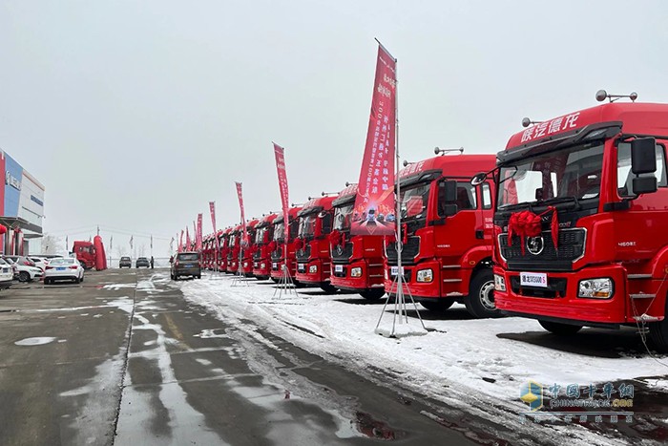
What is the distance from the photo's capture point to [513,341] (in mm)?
7320

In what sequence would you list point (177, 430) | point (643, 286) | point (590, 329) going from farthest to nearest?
point (590, 329), point (643, 286), point (177, 430)

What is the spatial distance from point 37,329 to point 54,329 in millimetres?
287

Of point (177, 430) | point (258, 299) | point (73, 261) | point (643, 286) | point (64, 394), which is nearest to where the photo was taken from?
point (177, 430)

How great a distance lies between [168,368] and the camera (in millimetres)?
5949

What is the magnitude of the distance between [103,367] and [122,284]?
67.2ft

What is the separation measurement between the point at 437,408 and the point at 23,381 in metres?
4.38

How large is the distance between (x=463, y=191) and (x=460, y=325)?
2.66 metres

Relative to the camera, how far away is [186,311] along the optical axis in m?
12.1

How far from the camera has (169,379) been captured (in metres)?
5.39

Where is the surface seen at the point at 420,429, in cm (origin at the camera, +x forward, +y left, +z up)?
(377, -65, -156)

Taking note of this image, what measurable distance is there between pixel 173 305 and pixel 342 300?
4786mm

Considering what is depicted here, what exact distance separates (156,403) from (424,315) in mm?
7237

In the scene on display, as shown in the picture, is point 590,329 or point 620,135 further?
point 590,329

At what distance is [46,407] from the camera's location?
443 centimetres

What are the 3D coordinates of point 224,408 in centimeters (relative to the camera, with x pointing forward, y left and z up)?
(433, 95, -161)

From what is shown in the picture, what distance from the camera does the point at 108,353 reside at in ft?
22.6

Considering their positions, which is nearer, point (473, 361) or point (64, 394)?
point (64, 394)

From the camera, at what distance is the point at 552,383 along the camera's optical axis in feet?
16.4

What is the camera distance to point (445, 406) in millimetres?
4336

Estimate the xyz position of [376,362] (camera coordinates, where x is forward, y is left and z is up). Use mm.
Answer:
(6211, -530, -1739)

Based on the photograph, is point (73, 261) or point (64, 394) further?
point (73, 261)

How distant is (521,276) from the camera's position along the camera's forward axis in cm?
709
